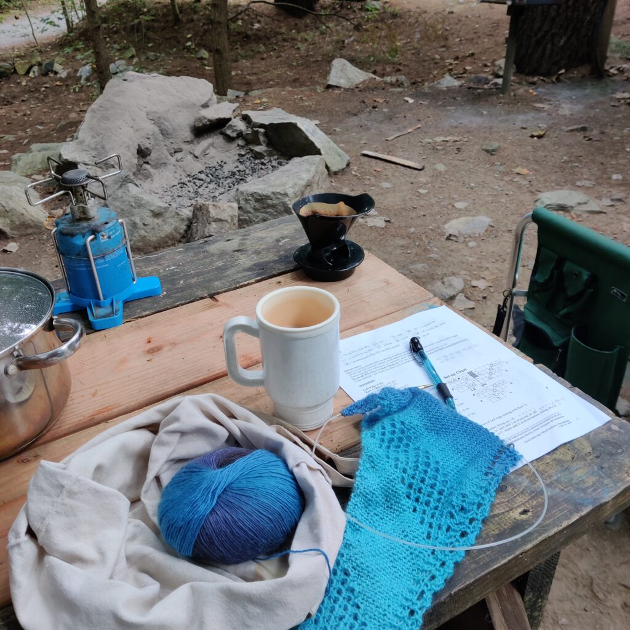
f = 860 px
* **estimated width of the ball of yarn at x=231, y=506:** 120 mm.
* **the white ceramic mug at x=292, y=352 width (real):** 110 mm.
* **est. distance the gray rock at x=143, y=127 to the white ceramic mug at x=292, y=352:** 1883 mm.
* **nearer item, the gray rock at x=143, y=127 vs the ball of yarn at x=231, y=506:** The ball of yarn.
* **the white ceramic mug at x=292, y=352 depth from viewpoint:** 808 mm.
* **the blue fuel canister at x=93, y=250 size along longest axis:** 198 mm.
